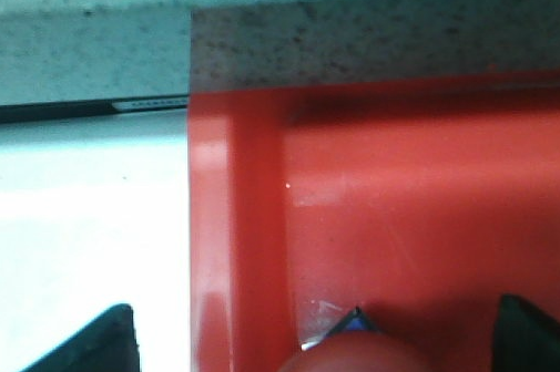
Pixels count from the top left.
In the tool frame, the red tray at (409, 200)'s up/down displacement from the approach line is 0.4cm up.
